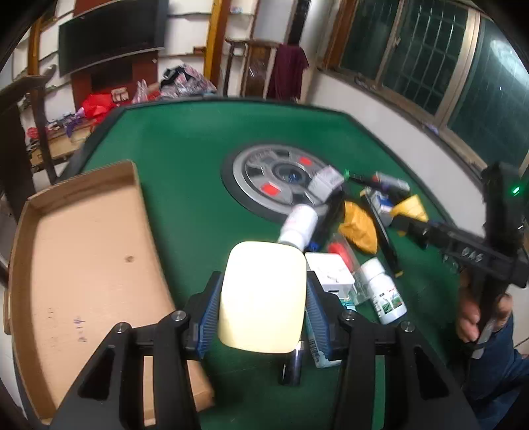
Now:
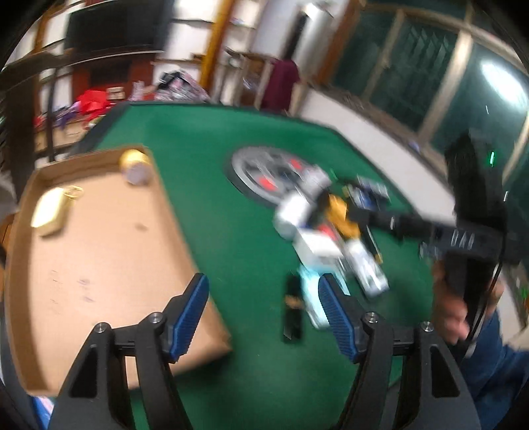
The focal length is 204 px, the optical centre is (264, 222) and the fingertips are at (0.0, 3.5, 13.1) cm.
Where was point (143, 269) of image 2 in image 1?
[131, 305]
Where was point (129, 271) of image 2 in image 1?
[118, 307]
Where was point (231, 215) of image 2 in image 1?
[230, 233]
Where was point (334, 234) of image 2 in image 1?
[346, 250]
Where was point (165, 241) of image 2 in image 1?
[149, 275]
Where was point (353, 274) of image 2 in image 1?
[368, 301]
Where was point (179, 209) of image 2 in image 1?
[170, 230]
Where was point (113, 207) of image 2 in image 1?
[103, 234]
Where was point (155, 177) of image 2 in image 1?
[140, 199]
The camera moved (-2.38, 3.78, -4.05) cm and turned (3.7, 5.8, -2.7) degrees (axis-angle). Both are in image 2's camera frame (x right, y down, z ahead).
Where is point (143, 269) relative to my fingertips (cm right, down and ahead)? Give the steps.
In image 1: (131, 305)
Lens distortion: too large to triangulate
Depth ≈ 17.7 cm
Right of the camera ≈ -12.2 cm
Down from the camera ≈ 4.8 cm
From the fingertips = (right, down, depth) − fingertips = (-12.2, 4.8, 17.7) − (0.0, 3.5, 13.1) = (-12.2, 1.3, 4.6) cm
Between the fingers? no
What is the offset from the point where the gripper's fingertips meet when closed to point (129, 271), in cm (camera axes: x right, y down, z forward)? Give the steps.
In image 1: (118, 307)
Lens distortion: too large to triangulate
Depth ≈ 16.9 cm
Right of the camera ≈ -13.6 cm
Down from the camera ≈ 4.9 cm
From the fingertips = (right, down, depth) − fingertips = (-13.6, 4.9, 16.9) − (0.0, 3.5, 13.1) = (-13.6, 1.4, 3.8) cm
Between the fingers? no
